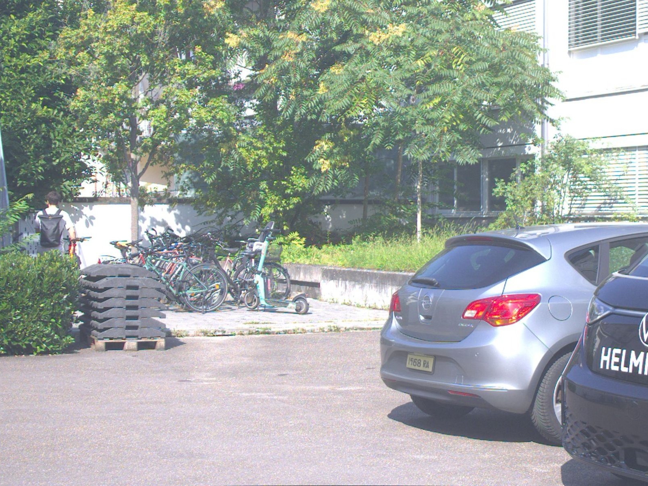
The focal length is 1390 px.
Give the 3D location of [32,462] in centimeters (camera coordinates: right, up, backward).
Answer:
(-179, -134, -852)

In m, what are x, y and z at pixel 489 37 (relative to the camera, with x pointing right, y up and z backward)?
(3.01, 3.70, -25.17)

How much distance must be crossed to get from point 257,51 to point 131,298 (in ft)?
31.8

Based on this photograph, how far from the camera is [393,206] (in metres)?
26.2

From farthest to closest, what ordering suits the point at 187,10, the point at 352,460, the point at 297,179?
1. the point at 297,179
2. the point at 187,10
3. the point at 352,460

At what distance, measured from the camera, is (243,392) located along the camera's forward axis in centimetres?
1251

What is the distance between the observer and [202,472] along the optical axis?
8.32 metres

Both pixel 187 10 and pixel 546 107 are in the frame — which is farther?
pixel 187 10

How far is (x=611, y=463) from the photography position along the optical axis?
6992 mm

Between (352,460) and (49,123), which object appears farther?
(49,123)

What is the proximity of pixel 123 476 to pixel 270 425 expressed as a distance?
97.5 inches

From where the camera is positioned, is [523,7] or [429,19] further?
[523,7]

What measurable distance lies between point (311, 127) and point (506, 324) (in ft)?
54.9

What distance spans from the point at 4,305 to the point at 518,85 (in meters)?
10.8

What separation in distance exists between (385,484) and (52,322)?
8038mm

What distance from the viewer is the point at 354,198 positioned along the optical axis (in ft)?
99.4

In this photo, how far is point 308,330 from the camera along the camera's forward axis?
18.2 meters

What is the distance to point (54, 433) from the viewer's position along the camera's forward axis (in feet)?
32.2

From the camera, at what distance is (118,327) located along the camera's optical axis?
15.8 metres

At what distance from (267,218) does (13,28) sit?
273 inches

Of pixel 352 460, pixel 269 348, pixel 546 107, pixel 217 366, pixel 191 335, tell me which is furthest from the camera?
pixel 546 107

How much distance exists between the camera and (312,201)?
84.5 feet

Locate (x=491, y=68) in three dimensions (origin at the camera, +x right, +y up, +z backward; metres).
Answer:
(2.75, 2.86, -22.82)
